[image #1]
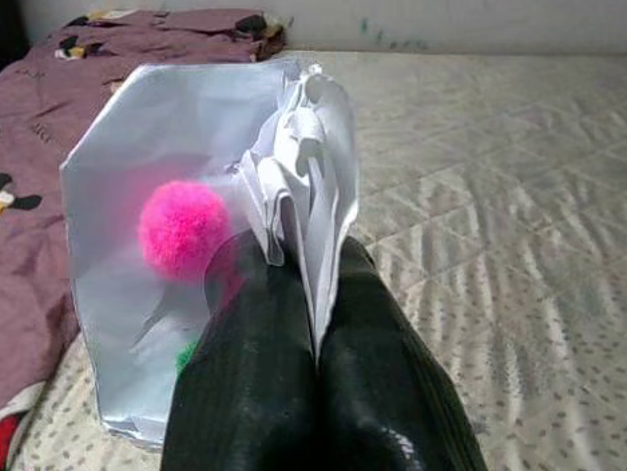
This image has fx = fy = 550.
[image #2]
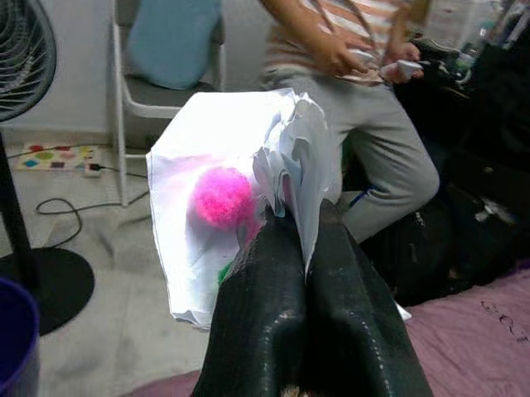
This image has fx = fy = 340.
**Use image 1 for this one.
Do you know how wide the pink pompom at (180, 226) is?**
1.8 centimetres

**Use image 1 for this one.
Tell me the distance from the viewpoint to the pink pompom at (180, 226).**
10.9 centimetres

